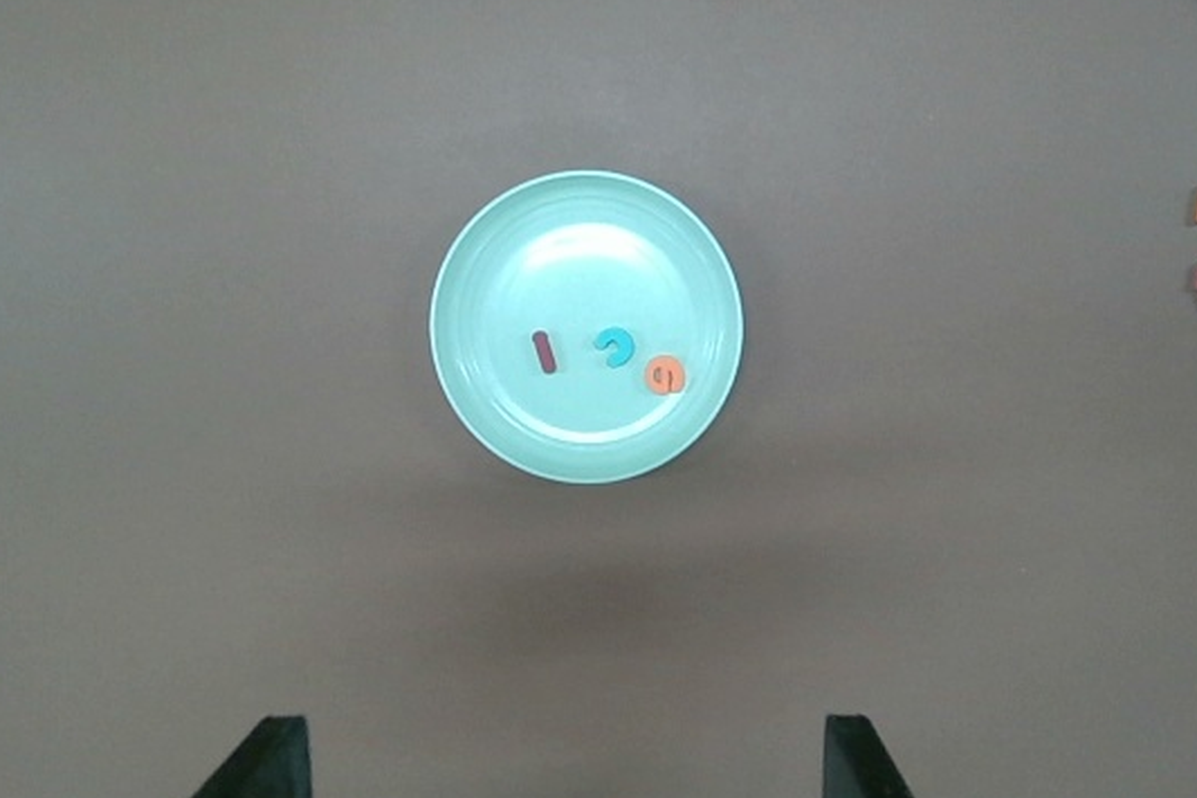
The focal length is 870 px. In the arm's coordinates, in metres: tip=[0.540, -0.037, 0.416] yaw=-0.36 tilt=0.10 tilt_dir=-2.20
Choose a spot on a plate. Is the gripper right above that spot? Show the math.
Plate: at (585, 322)
Where the gripper would land: (625, 385)
Offset right in the picture ≈ -0.025 m
Offset up in the picture ≈ 0.042 m
Picture right, in the arm's axes = (cos(yaw), sin(yaw)) = (cos(-0.36), sin(-0.36)) = (0.936, -0.352)
Picture up, in the arm's axes = (-sin(yaw), cos(yaw)) = (0.352, 0.936)
Move = offset right × picture right + offset up × picture up = -0.025 × (0.936, -0.352) + 0.042 × (0.352, 0.936) = (-0.009, 0.048) m
Target = tip + move = (0.540, -0.037) + (-0.009, 0.048) = (0.531, 0.011) m
Length of the move = √((-0.009)² + 0.048²) = 0.049 m
Lined up (within 0.02 m)? 0.049 ≥ 0.02, so no
